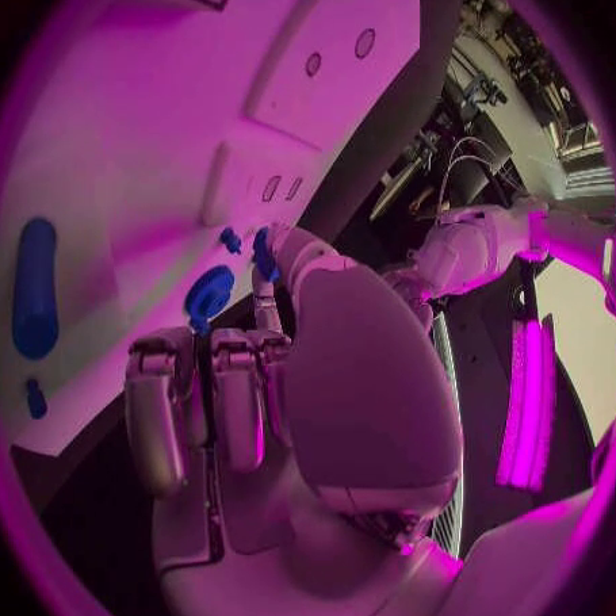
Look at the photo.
How far away does the spot at (210, 148) sit from the point where this was shot?
Answer: 79 millimetres
What depth does the camera see the toothed blue gear near (209, 295) at?
Answer: 174 millimetres
Camera-to-spot at (190, 210) range?
Answer: 97 millimetres
Which one's further back, the spot at (148, 238) or the spot at (232, 261)?
Answer: The spot at (232, 261)
Depth reading at the spot at (191, 234)?
Answer: 114 millimetres
